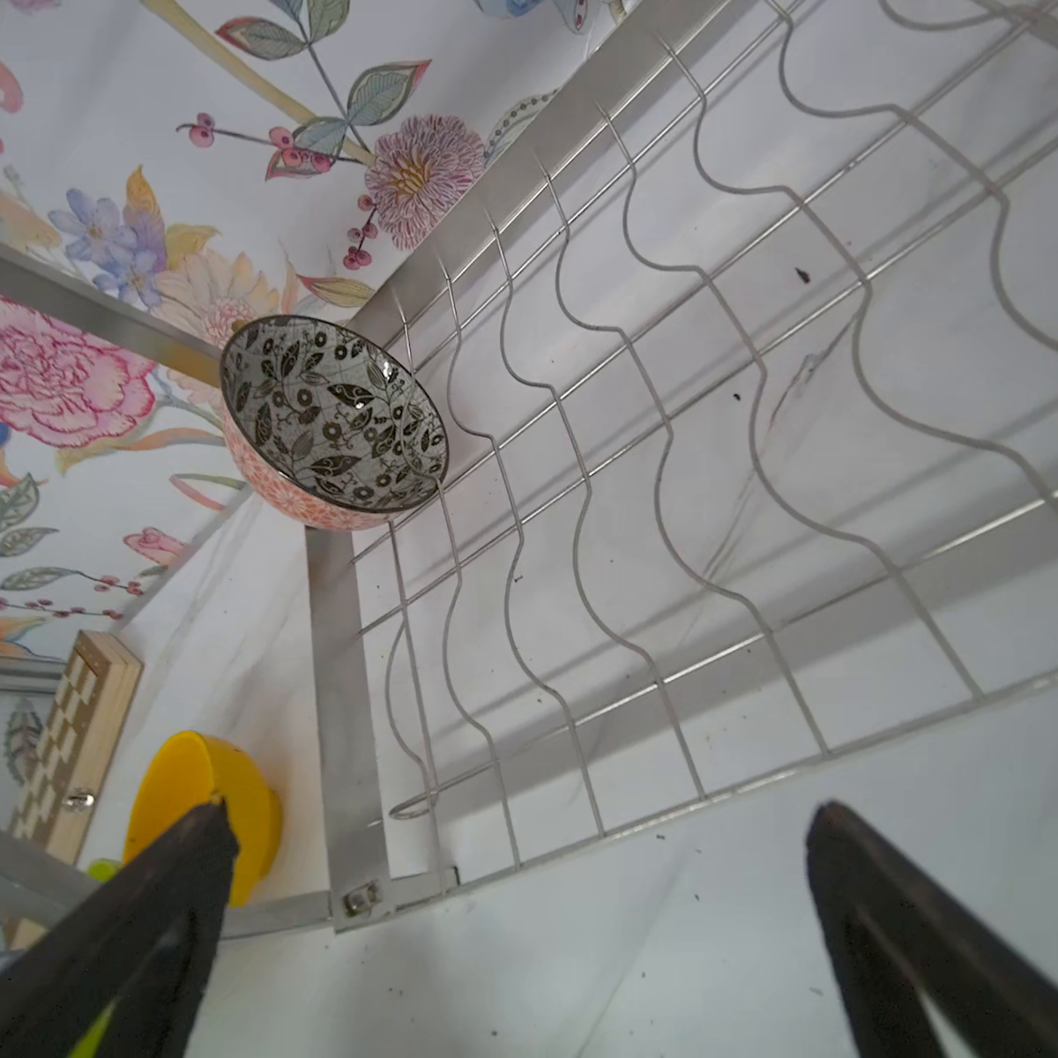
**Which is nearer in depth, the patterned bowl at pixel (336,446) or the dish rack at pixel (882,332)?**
dish rack

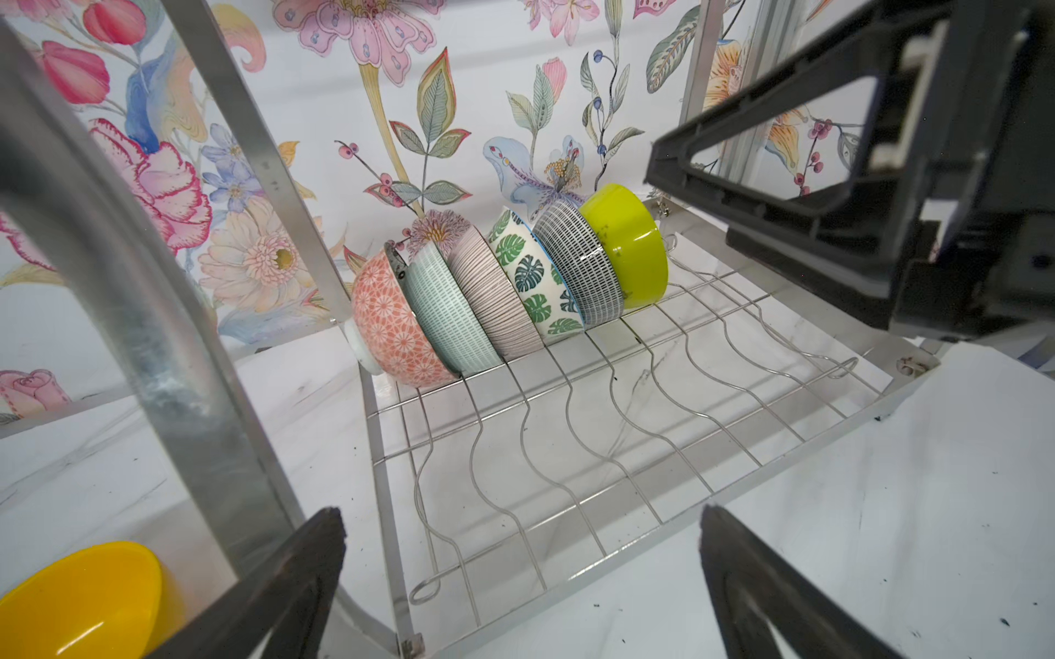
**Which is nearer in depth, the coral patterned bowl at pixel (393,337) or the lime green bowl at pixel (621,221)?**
coral patterned bowl

